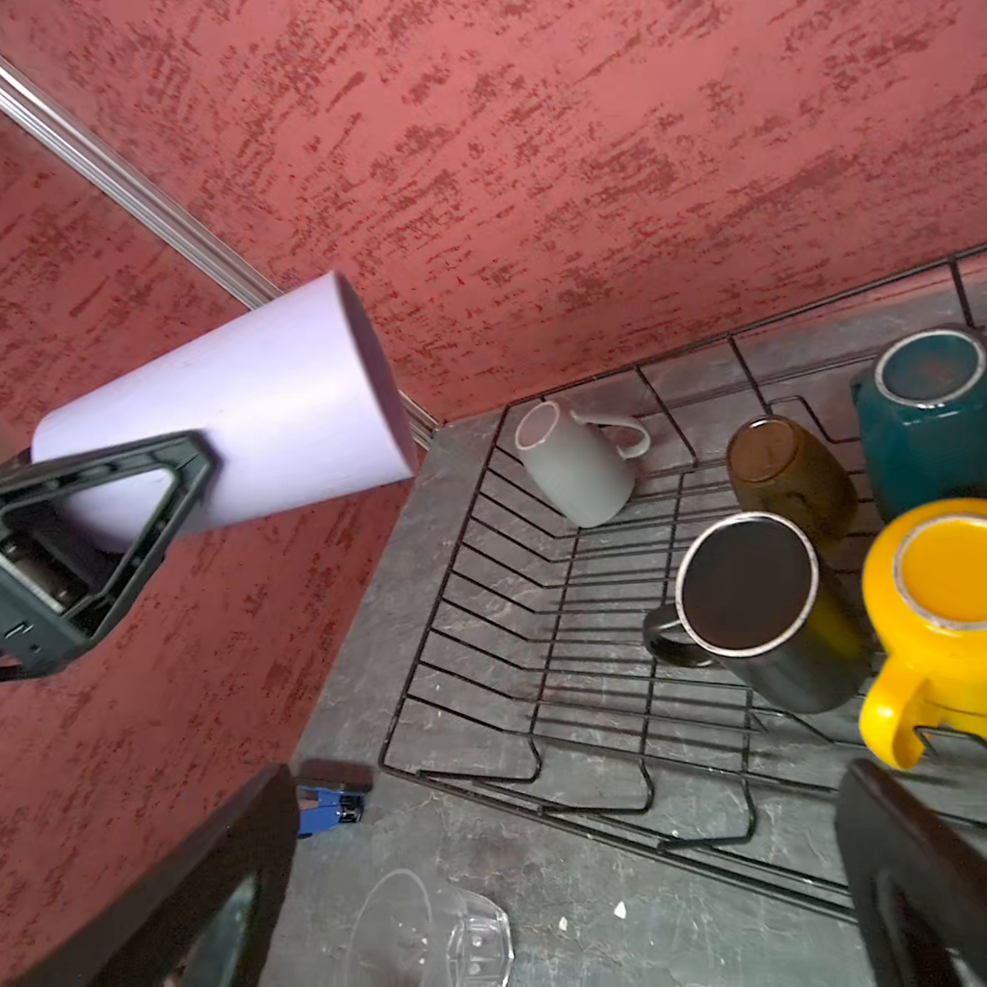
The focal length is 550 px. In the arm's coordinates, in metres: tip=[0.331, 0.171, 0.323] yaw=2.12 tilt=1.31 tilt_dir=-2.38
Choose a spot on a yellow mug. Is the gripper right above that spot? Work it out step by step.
Yellow mug: pixel (976, 594)
Spot straight below the gripper: (939, 959)
Gap right in the picture ~ 0.083 m
Gap up in the picture ~ 0.098 m
Picture right, in the arm's axes = (cos(yaw), sin(yaw)) = (cos(2.12), sin(2.12)) = (-0.522, 0.853)
Picture up, in the arm's axes = (-sin(yaw), cos(yaw)) = (-0.853, -0.522)
Move = gap right * picture right + gap up * picture up = 0.083 * (-0.522, 0.853) + 0.098 * (-0.853, -0.522) = (-0.127, 0.020) m
Goal = tip + move = (0.331, 0.171) + (-0.127, 0.020) = (0.204, 0.191) m
Length of the move = sqrt((-0.127)**2 + 0.020**2) = 0.129 m
Lined up (within 0.02 m)? 0.129 >= 0.02, so no
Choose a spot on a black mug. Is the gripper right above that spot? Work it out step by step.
Black mug: pixel (757, 614)
Spot straight below the gripper: (939, 959)
Gap right in the picture ~ -0.006 m
Gap up in the picture ~ 0.123 m
Picture right, in the arm's axes = (cos(yaw), sin(yaw)) = (cos(2.12), sin(2.12)) = (-0.522, 0.853)
Picture up, in the arm's axes = (-sin(yaw), cos(yaw)) = (-0.853, -0.522)
Move = gap right * picture right + gap up * picture up = -0.006 * (-0.522, 0.853) + 0.123 * (-0.853, -0.522) = (-0.102, -0.069) m
Goal = tip + move = (0.331, 0.171) + (-0.102, -0.069) = (0.229, 0.102) m
Length of the move = sqrt((-0.102)**2 + (-0.069)**2) = 0.123 m
Lined up (within 0.02 m)? 0.123 >= 0.02, so no
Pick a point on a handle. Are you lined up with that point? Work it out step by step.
Handle: pixel (664, 618)
Spot straight below the gripper: (939, 959)
Gap right in the picture ~ -0.065 m
Gap up in the picture ~ 0.150 m
Picture right, in the arm's axes = (cos(yaw), sin(yaw)) = (cos(2.12), sin(2.12)) = (-0.522, 0.853)
Picture up, in the arm's axes = (-sin(yaw), cos(yaw)) = (-0.853, -0.522)
Move = gap right * picture right + gap up * picture up = -0.065 * (-0.522, 0.853) + 0.150 * (-0.853, -0.522) = (-0.094, -0.134) m
Goal = tip + move = (0.331, 0.171) + (-0.094, -0.134) = (0.237, 0.037) m
Length of the move = sqrt((-0.094)**2 + (-0.134)**2) = 0.164 m
Lined up (within 0.02 m)? 0.164 >= 0.02, so no
